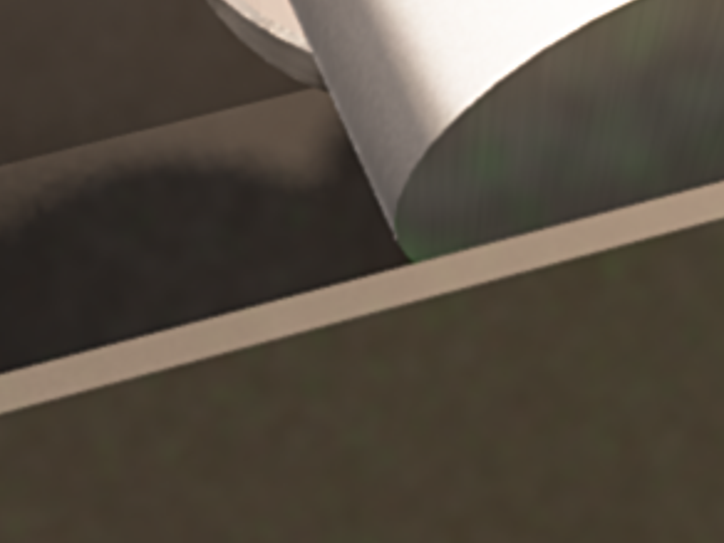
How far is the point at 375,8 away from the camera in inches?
10.57

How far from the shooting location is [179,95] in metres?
0.56

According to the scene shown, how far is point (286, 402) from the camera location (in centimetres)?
24.3

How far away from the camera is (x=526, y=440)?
0.27 metres

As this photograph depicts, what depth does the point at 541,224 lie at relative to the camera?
29.8 centimetres
